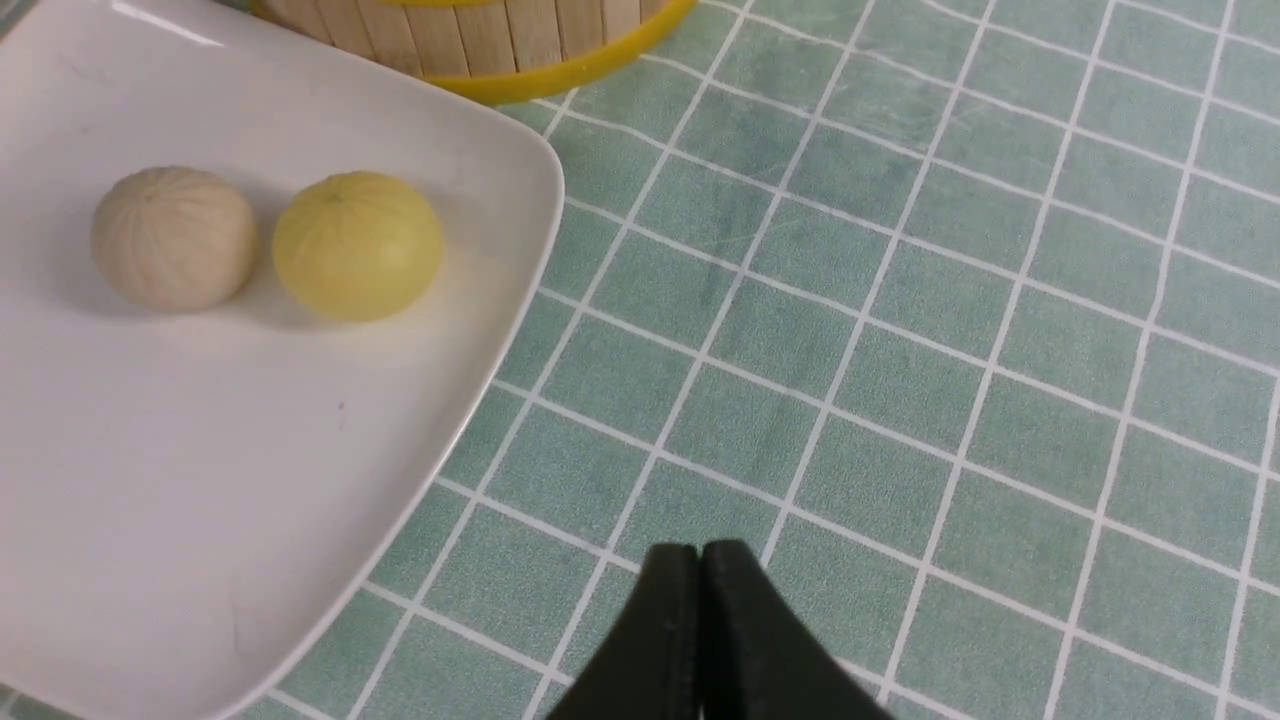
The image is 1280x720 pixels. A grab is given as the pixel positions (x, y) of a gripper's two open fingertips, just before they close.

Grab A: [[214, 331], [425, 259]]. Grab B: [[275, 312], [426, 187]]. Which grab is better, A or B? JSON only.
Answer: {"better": "B", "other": "finger_hits_object"}

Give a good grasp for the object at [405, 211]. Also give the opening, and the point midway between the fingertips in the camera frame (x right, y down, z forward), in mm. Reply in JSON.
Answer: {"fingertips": [[266, 315], [465, 211]], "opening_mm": 78, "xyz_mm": [-103, -41, 323]}

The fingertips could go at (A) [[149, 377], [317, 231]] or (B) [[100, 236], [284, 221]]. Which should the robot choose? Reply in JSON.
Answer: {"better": "B", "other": "slips"}

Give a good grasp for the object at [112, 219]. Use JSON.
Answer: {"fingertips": [[99, 319], [275, 189]]}

